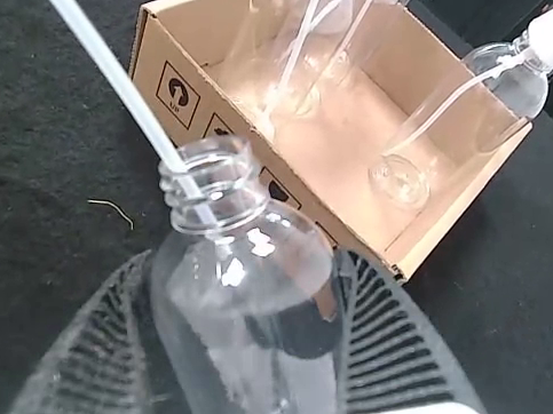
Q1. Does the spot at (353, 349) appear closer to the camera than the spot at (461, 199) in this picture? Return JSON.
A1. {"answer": true}

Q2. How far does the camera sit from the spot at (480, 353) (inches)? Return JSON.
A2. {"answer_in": 10.1}

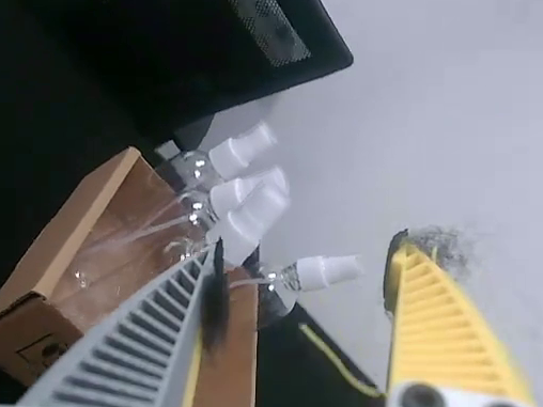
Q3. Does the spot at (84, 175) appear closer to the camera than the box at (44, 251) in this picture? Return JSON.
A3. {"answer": false}

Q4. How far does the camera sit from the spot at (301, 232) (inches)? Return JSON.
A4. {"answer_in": 50.7}

